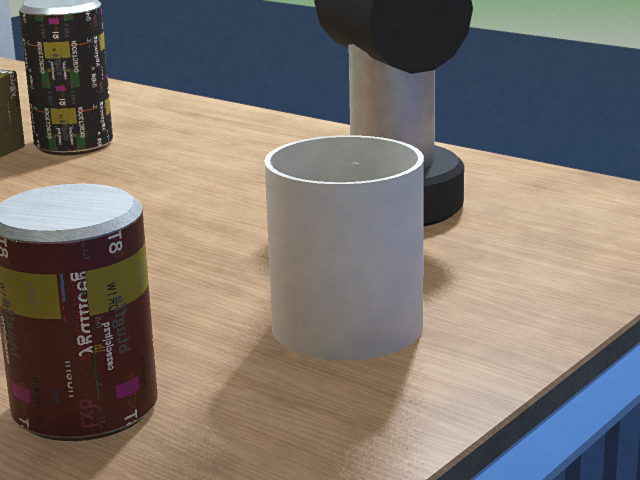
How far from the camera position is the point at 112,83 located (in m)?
1.28

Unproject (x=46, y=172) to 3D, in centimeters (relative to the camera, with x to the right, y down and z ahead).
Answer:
(-21.7, -5.4, 102.2)

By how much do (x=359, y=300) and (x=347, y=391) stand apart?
51 mm

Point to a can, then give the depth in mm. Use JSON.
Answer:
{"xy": [76, 311], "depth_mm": 598}

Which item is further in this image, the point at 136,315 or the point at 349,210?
the point at 349,210

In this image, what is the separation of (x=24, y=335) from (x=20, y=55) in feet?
17.10

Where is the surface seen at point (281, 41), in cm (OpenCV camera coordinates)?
(-17.2, -88.5, 573.9)

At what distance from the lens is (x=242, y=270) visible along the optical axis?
823 millimetres

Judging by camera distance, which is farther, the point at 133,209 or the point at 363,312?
the point at 363,312

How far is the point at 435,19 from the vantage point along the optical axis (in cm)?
84.4

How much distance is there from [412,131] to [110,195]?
0.998 feet

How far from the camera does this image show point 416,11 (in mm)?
836

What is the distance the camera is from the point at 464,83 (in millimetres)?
4969

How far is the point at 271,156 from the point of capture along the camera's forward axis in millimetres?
711

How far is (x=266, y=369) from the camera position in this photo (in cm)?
69.3

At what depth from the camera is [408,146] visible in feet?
2.37

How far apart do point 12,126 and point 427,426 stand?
0.57 metres

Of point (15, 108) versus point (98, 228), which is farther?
point (15, 108)
